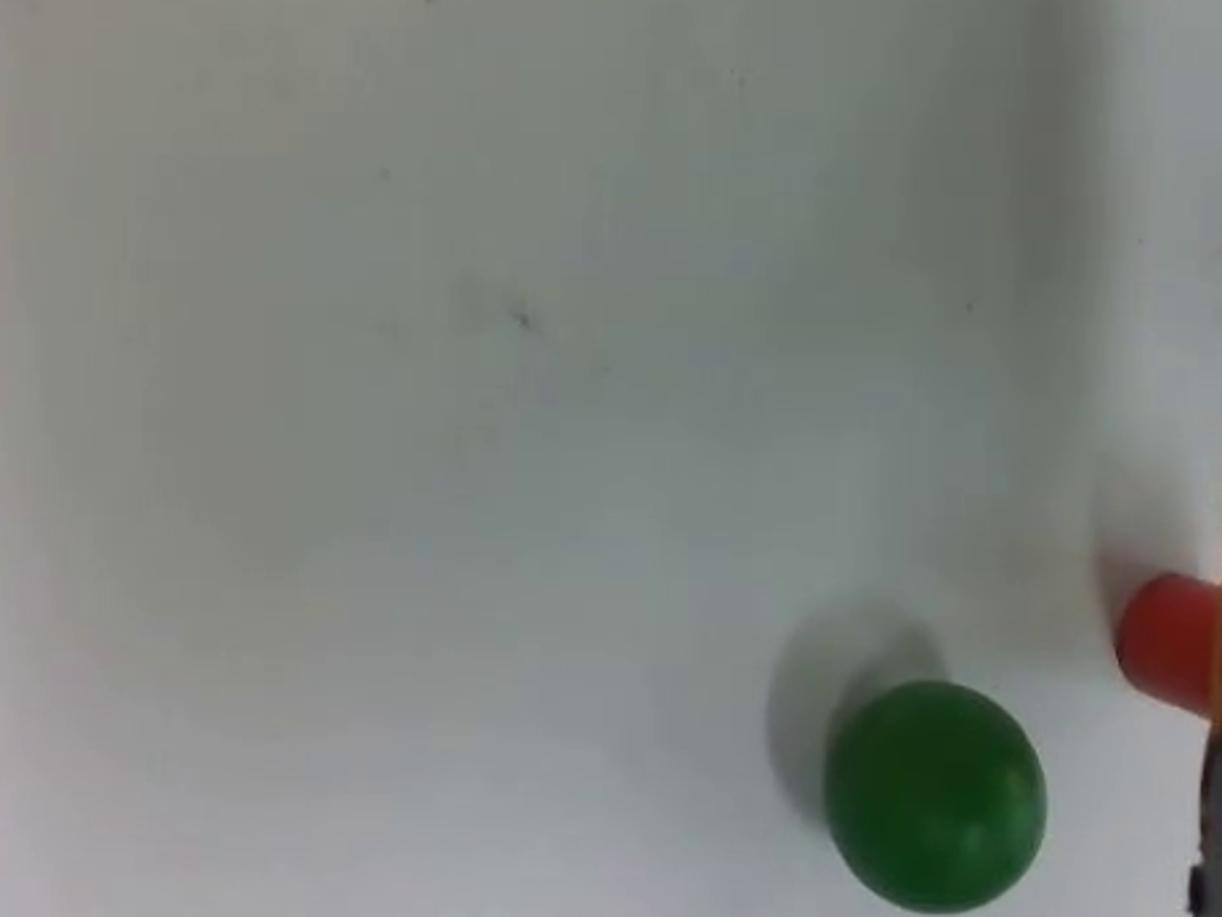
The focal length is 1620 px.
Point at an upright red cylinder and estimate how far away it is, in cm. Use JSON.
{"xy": [1164, 631], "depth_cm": 35.3}
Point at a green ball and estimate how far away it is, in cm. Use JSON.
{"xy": [933, 798], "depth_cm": 30.6}
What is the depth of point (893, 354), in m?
0.333
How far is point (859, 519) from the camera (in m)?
0.332
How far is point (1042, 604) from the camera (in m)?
0.354
